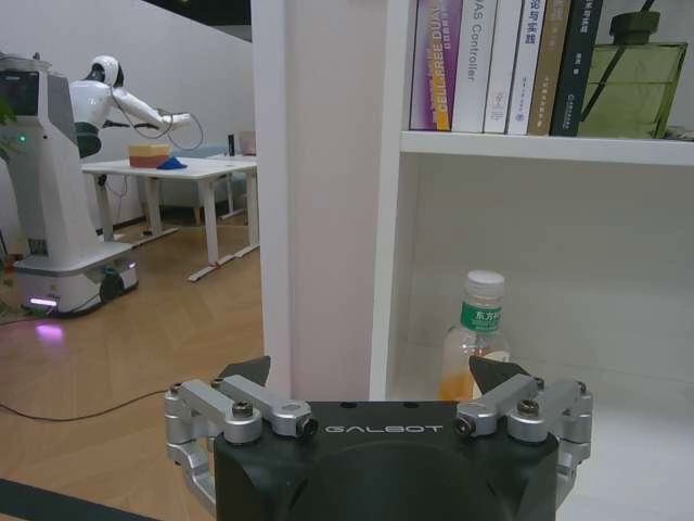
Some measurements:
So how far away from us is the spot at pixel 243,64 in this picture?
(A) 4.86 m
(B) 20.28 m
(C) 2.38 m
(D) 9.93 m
A
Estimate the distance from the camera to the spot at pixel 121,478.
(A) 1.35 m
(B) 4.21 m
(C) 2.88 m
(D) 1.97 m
A
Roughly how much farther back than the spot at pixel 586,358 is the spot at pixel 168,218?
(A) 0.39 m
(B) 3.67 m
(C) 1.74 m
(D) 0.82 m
B
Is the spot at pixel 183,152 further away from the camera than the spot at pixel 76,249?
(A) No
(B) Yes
B
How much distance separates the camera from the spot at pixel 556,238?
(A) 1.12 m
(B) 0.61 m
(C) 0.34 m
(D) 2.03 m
B
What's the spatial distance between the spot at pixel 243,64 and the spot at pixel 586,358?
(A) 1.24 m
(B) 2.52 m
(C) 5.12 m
C
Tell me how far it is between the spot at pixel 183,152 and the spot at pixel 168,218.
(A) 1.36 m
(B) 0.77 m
B
